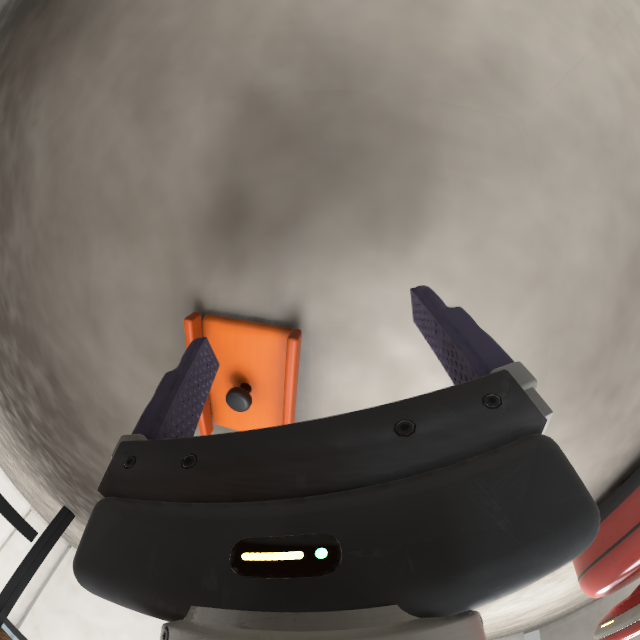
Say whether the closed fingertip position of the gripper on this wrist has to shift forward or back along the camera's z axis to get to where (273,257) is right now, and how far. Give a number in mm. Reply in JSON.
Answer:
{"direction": "forward", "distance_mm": 53}

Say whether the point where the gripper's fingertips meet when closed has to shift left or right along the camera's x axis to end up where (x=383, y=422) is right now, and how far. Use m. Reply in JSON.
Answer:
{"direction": "right", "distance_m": 0.019}

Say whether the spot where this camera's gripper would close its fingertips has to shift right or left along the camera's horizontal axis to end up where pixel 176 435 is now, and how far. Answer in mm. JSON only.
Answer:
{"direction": "left", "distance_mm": 51}

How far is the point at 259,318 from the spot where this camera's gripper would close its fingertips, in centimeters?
8.5

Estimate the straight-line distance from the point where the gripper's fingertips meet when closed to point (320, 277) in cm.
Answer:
6.4

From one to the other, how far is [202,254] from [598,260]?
12.84 inches

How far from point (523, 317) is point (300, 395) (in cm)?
19.8

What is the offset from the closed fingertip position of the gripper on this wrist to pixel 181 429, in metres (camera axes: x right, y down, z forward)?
(-0.051, 0.040, -0.047)

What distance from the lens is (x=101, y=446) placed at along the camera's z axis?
37.1 centimetres

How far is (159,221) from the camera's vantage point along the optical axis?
20.6 centimetres

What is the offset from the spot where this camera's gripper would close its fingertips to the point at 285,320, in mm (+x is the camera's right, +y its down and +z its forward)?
(-21, -4, 71)

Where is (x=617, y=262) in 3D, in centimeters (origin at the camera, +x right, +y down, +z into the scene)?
(25.7, -5.0, 15.6)

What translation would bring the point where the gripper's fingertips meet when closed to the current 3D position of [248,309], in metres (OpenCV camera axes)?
(-0.050, -0.013, 0.072)

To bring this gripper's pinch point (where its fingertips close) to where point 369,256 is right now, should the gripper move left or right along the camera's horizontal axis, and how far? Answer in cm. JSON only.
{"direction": "right", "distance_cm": 4.0}

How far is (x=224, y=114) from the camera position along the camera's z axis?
16.8cm

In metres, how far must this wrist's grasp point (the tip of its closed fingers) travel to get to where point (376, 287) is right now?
0.073

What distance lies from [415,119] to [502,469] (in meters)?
0.197

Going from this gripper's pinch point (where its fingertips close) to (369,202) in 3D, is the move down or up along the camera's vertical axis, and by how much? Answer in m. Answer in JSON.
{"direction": "up", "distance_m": 0.082}

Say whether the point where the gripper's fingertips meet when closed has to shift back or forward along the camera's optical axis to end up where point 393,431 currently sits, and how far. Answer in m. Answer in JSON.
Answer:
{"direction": "back", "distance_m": 0.096}

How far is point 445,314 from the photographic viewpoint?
11.3 cm
